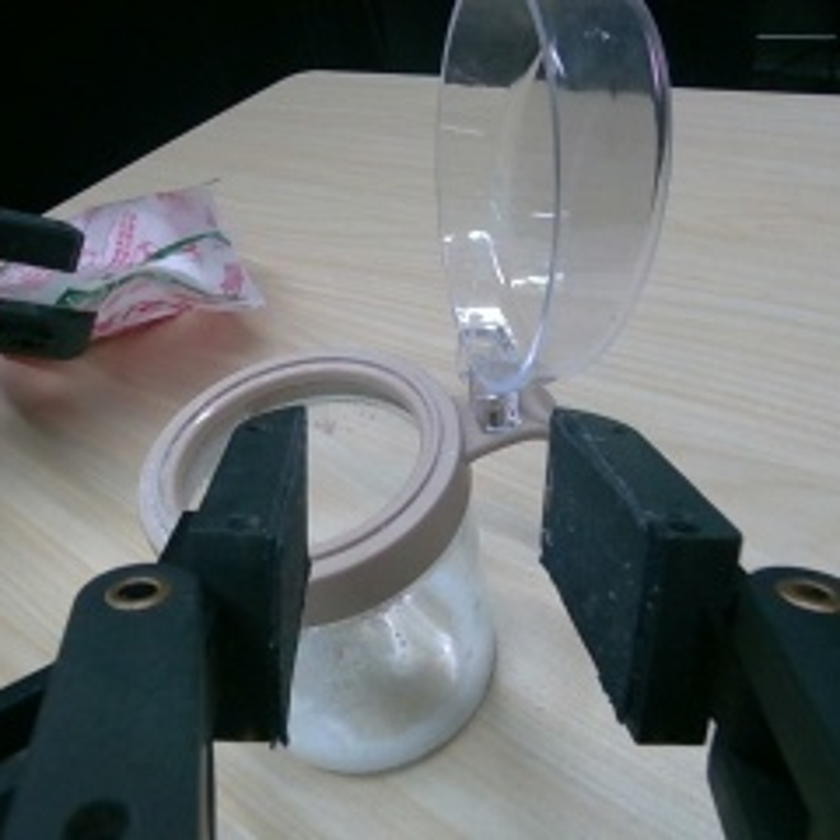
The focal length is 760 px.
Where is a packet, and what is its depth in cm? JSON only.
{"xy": [159, 271], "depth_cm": 32.6}
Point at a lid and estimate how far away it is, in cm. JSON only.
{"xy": [558, 155], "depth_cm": 10.9}
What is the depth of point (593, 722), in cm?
21.1
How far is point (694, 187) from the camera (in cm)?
41.8
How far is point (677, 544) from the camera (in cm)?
7.2
